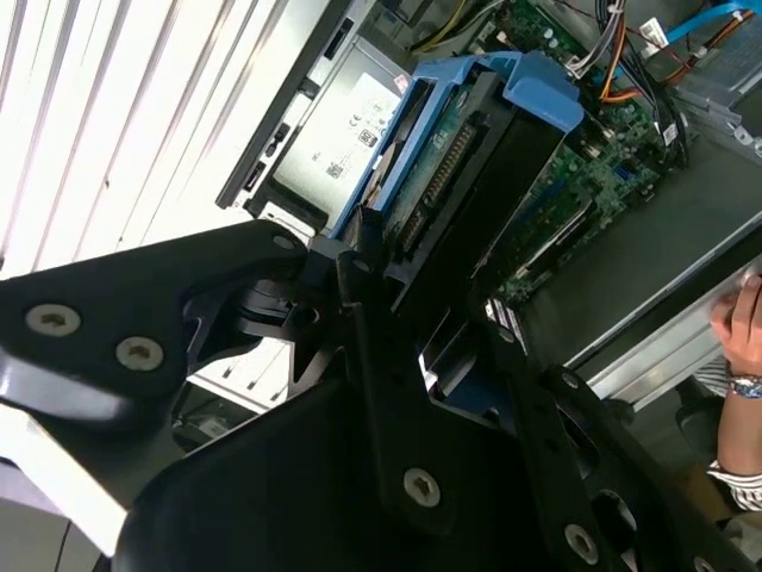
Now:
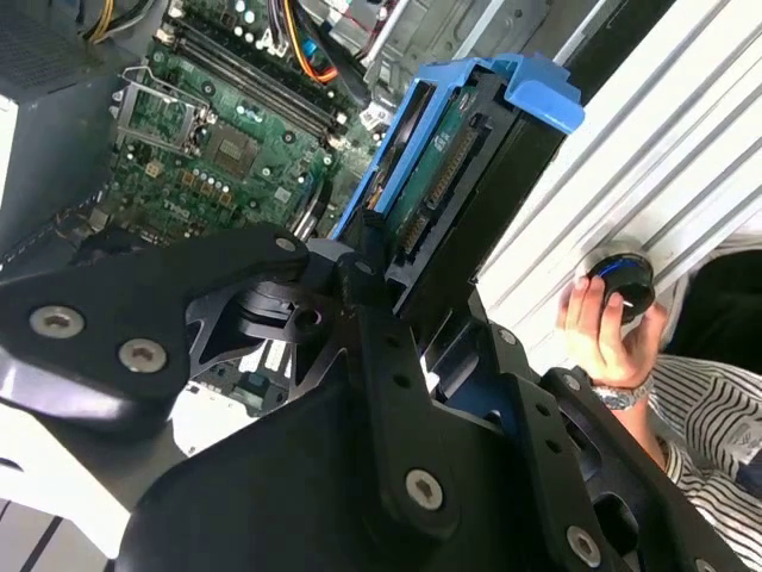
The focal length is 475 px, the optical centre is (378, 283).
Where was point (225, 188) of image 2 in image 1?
hidden
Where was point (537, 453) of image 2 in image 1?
on the gripper
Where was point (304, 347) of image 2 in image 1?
on the gripper
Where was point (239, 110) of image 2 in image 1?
hidden
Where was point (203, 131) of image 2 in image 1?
hidden
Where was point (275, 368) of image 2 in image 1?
hidden
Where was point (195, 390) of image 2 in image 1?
hidden
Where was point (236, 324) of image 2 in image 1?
on the gripper
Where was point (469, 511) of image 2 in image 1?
on the gripper
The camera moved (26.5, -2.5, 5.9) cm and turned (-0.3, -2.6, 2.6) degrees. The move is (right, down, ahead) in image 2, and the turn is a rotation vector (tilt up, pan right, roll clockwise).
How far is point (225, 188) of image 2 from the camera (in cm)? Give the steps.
Match in image 1: hidden, so can't triangulate
Depth by eye ≈ 43.1 cm
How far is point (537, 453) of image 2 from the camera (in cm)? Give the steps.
Match in image 1: it moves with the camera, so can't triangulate
Depth by eye ≈ 8.0 cm
